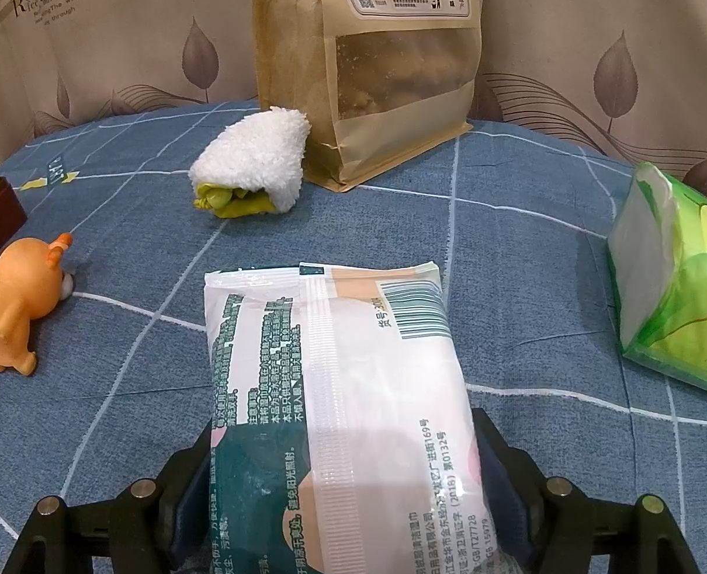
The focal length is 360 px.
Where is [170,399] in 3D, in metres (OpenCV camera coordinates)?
(-0.070, 0.042, 0.121)

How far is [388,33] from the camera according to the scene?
0.170 m

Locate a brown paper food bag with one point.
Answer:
(368, 47)

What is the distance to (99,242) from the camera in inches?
7.56

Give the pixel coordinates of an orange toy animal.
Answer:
(11, 310)

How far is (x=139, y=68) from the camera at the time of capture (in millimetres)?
343

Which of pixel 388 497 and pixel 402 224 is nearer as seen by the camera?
pixel 388 497

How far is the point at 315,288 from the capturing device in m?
0.130

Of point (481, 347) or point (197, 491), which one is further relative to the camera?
point (481, 347)

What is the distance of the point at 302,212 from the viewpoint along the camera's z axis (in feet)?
0.654

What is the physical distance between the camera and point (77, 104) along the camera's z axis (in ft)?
1.258

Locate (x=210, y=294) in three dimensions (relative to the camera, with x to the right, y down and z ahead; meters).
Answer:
(-0.055, 0.002, 0.133)

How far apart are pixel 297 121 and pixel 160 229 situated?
0.103 meters

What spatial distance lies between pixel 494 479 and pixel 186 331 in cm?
13.0

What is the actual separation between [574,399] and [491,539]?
75 mm

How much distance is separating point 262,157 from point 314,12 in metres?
0.081

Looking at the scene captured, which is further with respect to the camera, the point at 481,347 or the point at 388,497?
the point at 481,347

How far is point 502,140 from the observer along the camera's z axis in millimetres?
274

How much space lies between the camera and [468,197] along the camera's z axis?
0.208 metres
